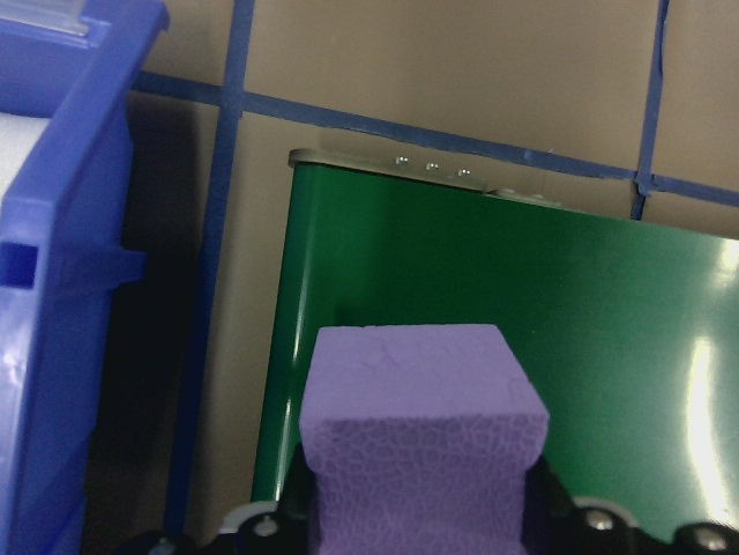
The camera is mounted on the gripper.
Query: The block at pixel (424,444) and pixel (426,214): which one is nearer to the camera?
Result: The block at pixel (424,444).
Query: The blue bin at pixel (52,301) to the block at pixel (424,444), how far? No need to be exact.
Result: 99 mm.
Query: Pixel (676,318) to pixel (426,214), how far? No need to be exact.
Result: 131 mm.
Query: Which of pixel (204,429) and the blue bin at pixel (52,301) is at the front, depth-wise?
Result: The blue bin at pixel (52,301).
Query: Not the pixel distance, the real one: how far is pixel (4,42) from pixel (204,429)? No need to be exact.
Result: 185 mm.
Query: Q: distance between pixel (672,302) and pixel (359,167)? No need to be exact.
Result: 160 mm.
